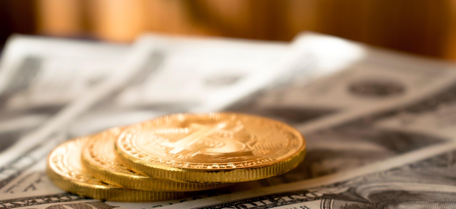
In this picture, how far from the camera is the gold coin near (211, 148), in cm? 13 centimeters.
